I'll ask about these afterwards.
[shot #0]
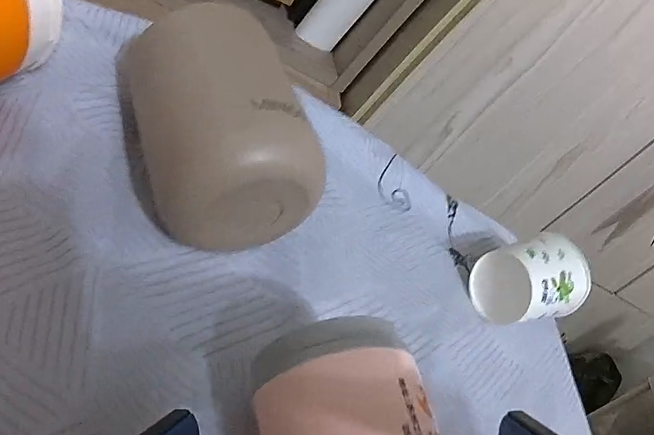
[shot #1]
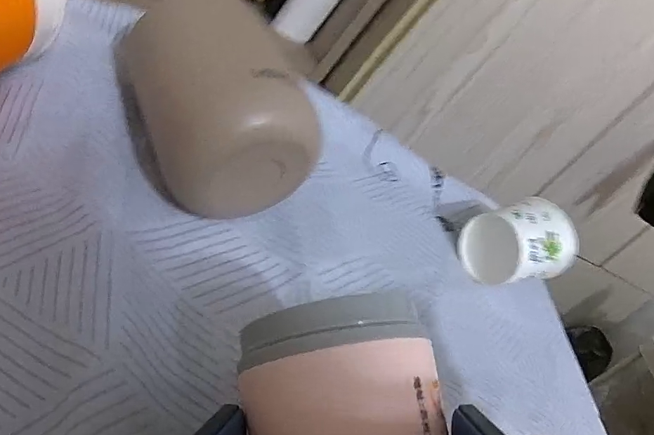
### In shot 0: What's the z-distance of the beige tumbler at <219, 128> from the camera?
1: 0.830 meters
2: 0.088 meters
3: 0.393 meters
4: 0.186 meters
4: 0.186 meters

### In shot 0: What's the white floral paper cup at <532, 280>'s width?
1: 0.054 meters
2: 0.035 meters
1: 0.054 meters

